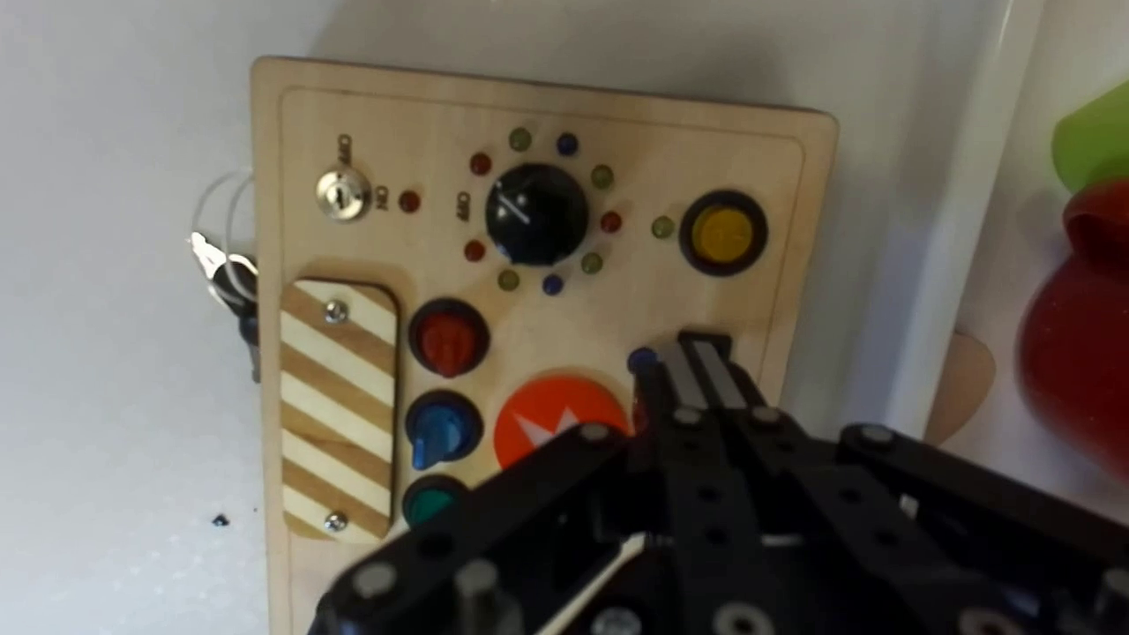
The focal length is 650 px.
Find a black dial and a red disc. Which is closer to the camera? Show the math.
Black dial: pixel (535, 213), depth ~ 16.2 cm
Red disc: pixel (555, 414), depth ~ 18.6 cm
Comparison: 16.2 < 18.6
Closer: black dial
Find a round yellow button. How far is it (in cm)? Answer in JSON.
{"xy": [724, 235], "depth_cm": 16.9}
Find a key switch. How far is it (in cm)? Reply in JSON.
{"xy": [342, 194], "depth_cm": 16.9}
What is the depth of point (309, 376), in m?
0.183
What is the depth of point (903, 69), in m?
0.184
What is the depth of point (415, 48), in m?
0.186
